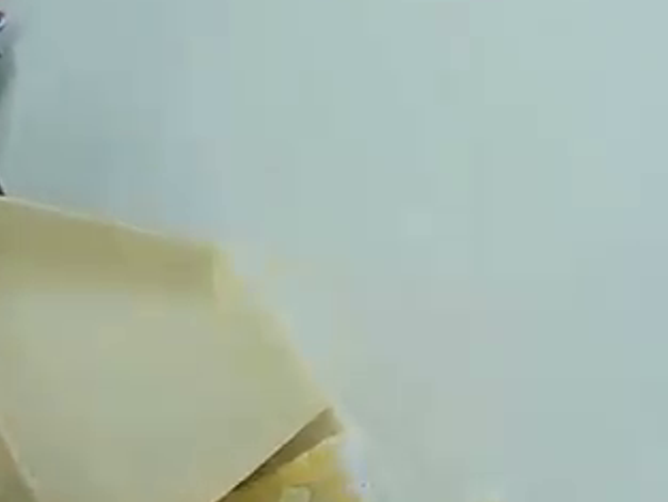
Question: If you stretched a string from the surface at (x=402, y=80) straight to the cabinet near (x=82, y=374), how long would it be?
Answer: around 25.4 cm

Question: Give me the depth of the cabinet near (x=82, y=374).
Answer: around 11.7 cm

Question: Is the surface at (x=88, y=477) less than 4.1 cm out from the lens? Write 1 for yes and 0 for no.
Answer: 0

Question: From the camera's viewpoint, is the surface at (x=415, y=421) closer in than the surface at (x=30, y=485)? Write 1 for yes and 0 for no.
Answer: 0

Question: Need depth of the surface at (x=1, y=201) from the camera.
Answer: around 13.4 cm

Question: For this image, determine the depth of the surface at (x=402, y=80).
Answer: around 28.3 cm

